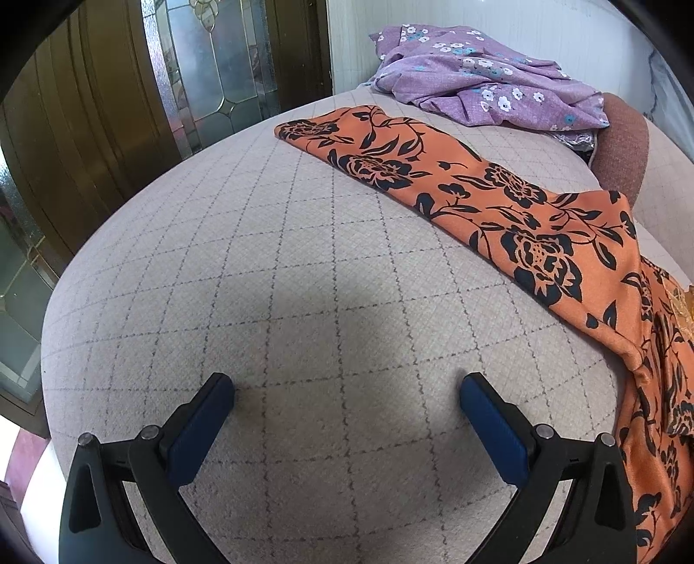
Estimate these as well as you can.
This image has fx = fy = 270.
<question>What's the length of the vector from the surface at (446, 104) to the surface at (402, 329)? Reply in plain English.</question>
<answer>About 398 mm apart.</answer>
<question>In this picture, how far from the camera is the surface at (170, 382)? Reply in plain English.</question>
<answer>Maybe 114 mm.</answer>
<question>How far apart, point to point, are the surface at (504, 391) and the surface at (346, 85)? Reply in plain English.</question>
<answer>Around 1078 mm, point to point.</answer>
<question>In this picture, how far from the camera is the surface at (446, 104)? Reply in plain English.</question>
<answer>It's about 322 mm away.</answer>
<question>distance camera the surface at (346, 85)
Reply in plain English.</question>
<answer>About 772 mm from the camera.</answer>
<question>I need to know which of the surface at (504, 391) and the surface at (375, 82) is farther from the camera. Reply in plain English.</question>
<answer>The surface at (375, 82) sits farther back.</answer>
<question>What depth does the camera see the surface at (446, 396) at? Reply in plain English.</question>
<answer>Somewhere near 110 mm.</answer>
